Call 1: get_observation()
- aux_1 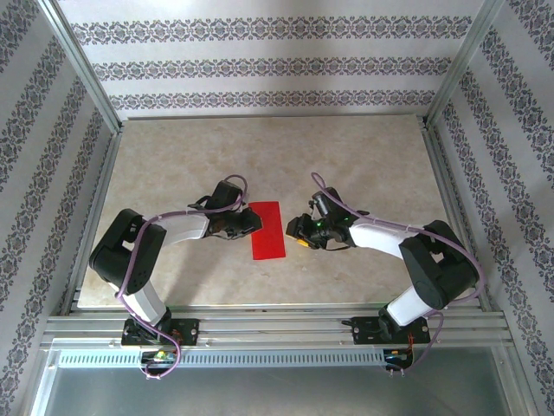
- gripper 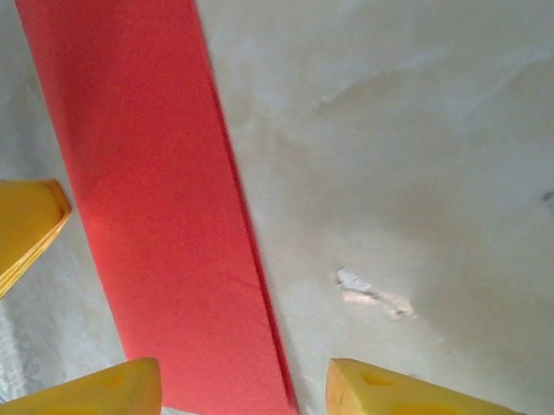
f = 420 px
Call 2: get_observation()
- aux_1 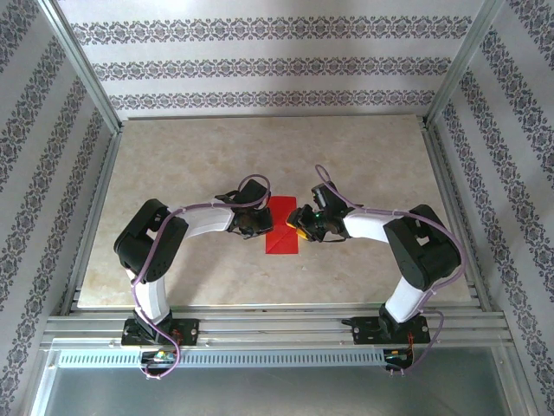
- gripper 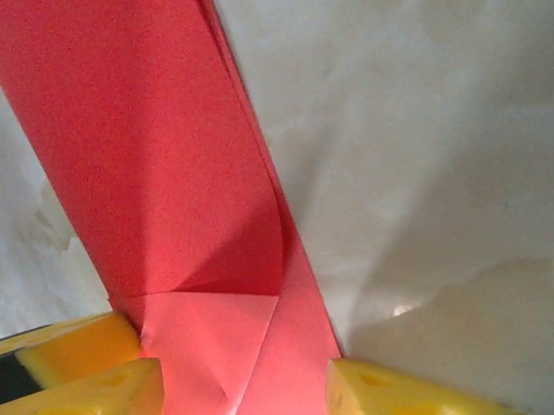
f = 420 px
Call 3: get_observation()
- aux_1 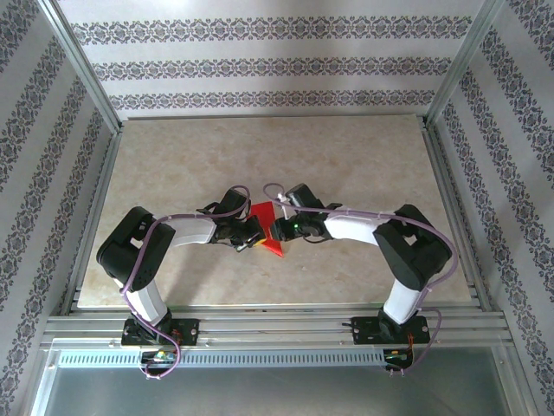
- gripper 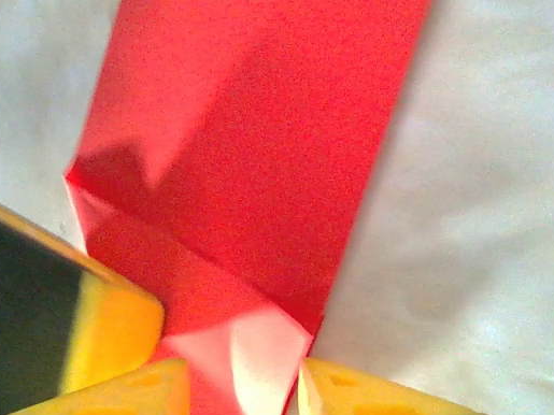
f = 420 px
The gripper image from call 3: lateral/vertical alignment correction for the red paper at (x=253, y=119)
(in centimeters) Right by 0.3 centimeters, then up by 4.6 centimeters.
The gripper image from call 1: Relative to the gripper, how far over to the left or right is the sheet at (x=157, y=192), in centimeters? Left by 3.1 centimeters.
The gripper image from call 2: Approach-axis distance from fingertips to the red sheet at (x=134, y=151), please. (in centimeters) ~4.2 centimeters.
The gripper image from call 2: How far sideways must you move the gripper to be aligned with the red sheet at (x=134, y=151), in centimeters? Left by 2.9 centimeters.
